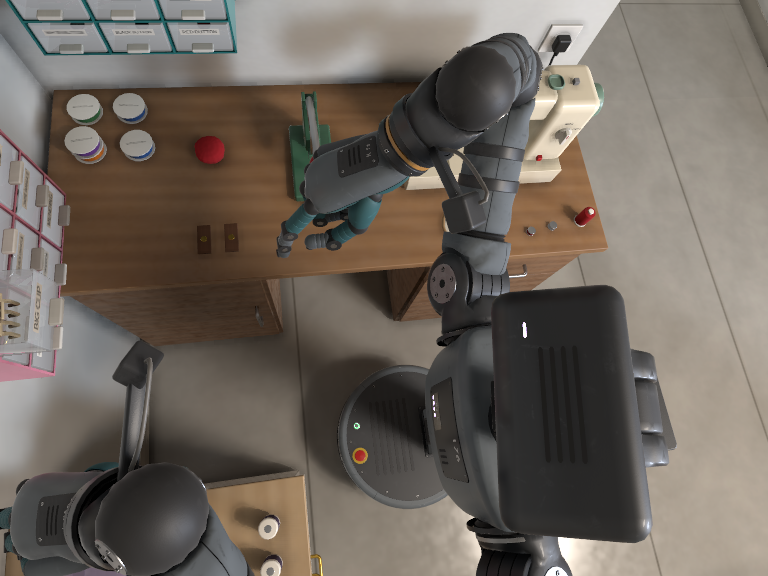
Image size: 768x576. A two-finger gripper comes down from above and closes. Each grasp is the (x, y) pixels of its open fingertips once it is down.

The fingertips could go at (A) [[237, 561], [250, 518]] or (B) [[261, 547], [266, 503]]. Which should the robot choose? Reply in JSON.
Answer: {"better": "B", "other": "misses"}

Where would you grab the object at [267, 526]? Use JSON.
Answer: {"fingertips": [[257, 517], [281, 533]]}

